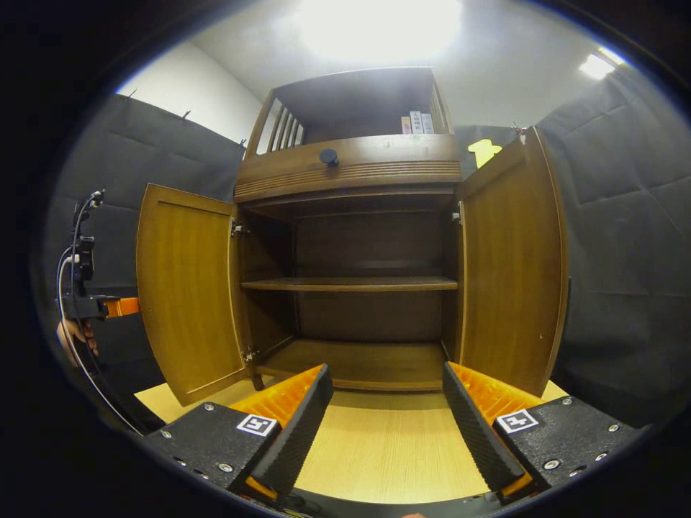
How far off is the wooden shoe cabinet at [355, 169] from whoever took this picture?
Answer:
45.5 cm.
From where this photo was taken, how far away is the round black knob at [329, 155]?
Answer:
42.8 cm.
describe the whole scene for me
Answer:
A brown cabinet stands on a light wood surface with both doors swung open, showing empty shelves inside. Two black and orange gripper fingers with square markers reach in from the bottom, and another device with an orange tip is near the left door. Dark fabric hangs around the sides and a bright light shines overhead.
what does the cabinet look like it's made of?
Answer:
Wood
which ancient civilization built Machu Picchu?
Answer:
The Inca
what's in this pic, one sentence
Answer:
A fisheye view of an open, empty brown cabinet with a pair of black and orange gripper fingers in front of it.
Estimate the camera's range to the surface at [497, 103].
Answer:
92.1 cm.
